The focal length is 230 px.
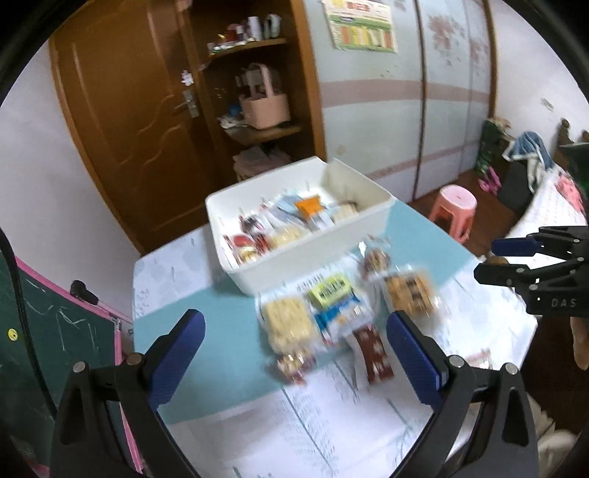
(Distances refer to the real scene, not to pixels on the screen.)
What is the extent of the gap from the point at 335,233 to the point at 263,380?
244mm

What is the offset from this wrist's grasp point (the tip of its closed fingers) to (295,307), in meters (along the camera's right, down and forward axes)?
(0.003, 0.049, 0.184)

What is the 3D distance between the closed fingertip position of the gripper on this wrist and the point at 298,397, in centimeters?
20.0

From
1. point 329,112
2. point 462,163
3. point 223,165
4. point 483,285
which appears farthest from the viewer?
point 462,163

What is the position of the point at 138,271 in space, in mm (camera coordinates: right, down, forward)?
(-386, 55, 467)

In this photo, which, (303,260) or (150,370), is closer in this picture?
(150,370)

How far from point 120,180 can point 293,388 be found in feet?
5.001

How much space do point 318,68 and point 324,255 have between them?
784 millimetres

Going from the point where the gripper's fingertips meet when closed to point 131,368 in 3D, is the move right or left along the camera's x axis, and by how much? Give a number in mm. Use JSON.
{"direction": "left", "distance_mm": 59}

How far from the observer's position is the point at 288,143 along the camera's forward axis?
3.640ft

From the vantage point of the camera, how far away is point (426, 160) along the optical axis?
128.7 centimetres

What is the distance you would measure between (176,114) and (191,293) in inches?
47.10

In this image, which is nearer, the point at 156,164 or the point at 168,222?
the point at 156,164

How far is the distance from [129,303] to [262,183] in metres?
1.168

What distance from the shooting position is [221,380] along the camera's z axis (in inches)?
10.95

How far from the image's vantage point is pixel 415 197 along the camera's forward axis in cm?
149.5

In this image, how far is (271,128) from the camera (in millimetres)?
912

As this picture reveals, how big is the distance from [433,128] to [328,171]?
1.190 meters

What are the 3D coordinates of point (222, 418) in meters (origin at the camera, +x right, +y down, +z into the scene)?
(-0.098, 0.234, 0.236)

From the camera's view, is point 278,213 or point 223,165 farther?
point 223,165

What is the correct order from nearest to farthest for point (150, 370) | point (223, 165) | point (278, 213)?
point (150, 370) → point (278, 213) → point (223, 165)

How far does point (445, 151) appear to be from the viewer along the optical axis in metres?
1.322

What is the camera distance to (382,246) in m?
0.401

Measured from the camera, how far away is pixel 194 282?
1.367ft

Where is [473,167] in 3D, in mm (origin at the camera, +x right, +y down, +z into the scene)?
(1912, -867, 1704)

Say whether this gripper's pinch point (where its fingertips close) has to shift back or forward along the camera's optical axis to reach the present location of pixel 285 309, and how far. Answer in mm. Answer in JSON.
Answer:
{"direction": "forward", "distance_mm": 181}

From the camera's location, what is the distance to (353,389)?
247mm
